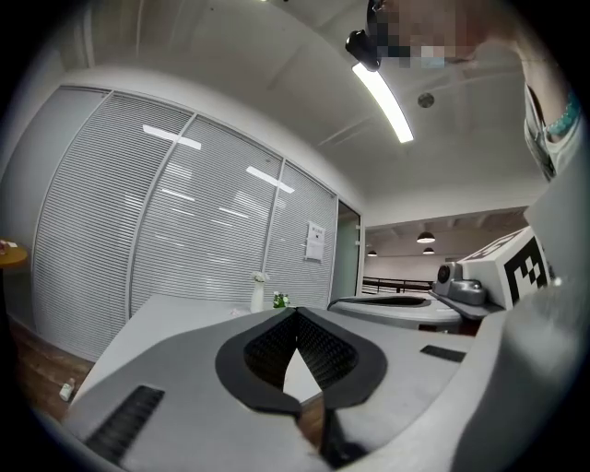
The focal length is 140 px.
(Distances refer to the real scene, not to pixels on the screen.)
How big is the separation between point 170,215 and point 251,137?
115.9 centimetres

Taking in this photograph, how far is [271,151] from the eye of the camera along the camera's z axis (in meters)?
1.511

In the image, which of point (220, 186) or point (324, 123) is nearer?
point (220, 186)

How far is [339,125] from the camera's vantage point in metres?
2.083

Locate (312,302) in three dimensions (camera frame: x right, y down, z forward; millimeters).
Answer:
(241, 897, 1745)

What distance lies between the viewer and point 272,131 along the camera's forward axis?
61.75 inches

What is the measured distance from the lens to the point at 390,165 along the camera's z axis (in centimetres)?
274.7

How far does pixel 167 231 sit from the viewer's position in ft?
2.776

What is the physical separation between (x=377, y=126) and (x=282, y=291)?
3.146 m

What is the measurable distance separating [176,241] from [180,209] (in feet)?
0.852

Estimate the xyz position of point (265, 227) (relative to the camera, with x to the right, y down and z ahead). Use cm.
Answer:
(-30.0, -9.1, 142.0)

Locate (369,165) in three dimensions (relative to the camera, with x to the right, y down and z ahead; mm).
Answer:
(1836, -1749, 2987)

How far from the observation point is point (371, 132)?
208.2 cm

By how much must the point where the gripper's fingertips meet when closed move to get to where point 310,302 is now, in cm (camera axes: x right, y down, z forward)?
(19.2, 82.6, 160.4)

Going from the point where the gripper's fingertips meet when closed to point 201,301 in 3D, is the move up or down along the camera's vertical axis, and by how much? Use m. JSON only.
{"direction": "down", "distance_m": 0.461}

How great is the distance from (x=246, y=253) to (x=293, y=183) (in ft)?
3.464

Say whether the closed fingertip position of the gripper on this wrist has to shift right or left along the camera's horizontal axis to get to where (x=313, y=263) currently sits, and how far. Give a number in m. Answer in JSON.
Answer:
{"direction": "right", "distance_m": 0.245}

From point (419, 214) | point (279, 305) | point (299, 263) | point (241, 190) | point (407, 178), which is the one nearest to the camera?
point (279, 305)

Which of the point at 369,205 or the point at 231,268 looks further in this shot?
the point at 369,205

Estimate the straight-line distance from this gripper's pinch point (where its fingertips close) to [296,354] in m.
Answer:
0.574

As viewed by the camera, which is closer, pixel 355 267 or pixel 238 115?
pixel 238 115

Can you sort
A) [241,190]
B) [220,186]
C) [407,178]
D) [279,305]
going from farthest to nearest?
[407,178]
[241,190]
[220,186]
[279,305]

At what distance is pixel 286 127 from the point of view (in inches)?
68.07

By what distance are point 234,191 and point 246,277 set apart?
0.822m

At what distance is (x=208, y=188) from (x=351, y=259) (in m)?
2.740

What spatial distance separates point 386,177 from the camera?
2.788m

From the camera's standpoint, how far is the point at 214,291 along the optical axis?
1.033m
